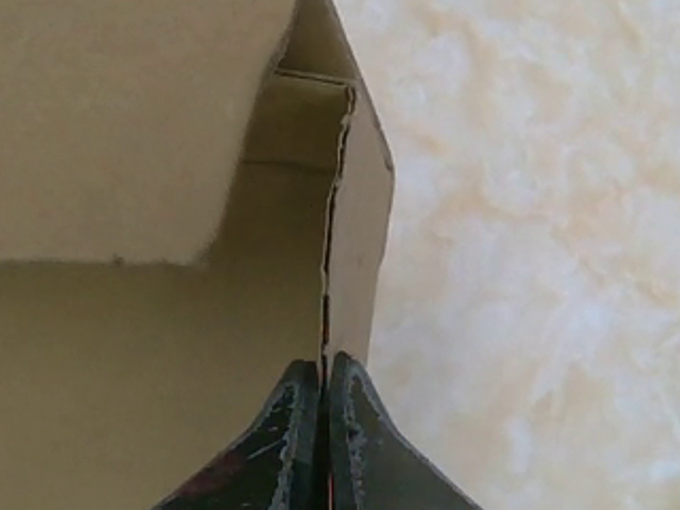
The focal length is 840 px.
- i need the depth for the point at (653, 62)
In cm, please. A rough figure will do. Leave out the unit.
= 43
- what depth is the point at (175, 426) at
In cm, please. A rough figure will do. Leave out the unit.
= 19
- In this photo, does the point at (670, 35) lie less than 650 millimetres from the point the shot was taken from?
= yes
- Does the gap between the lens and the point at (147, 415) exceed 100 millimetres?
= yes
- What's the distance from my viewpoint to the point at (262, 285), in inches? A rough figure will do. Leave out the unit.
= 8
